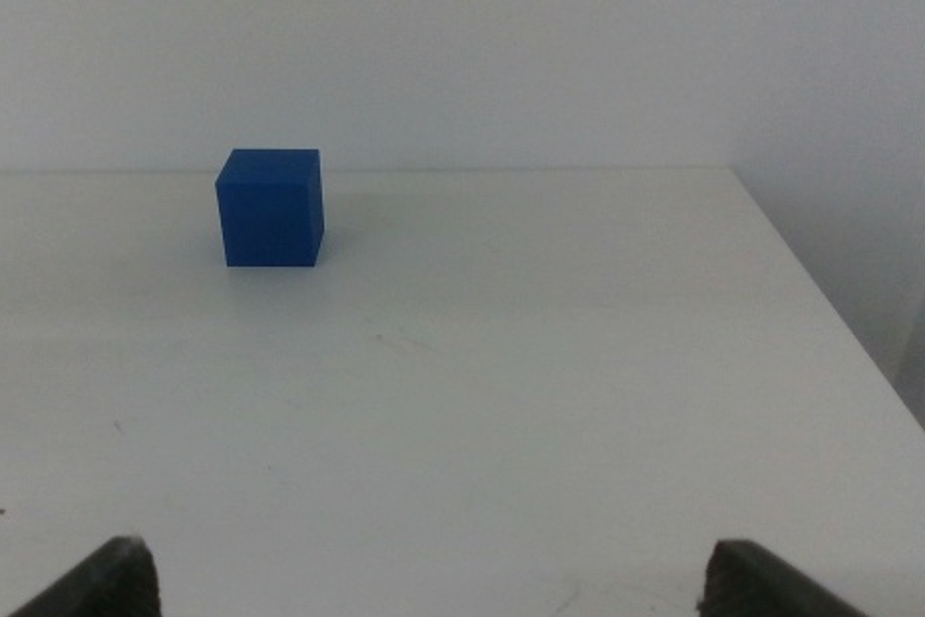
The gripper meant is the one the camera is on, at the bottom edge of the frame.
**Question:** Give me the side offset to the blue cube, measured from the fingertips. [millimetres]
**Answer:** left: 72 millimeters

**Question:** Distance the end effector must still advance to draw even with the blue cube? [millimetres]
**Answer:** 396 millimeters

